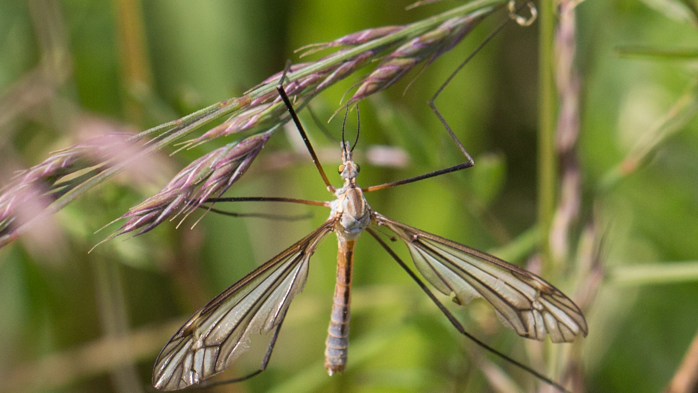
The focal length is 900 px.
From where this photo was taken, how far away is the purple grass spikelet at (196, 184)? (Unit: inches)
roughly 2.3 in
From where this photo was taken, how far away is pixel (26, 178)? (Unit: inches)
roughly 2.2 in
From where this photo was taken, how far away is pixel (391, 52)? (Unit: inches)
roughly 2.4 in
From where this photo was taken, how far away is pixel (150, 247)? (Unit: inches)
roughly 3.3 in
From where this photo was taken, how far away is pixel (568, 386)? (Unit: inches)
roughly 2.9 in
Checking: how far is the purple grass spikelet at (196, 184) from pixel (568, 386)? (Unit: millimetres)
roughly 36 mm
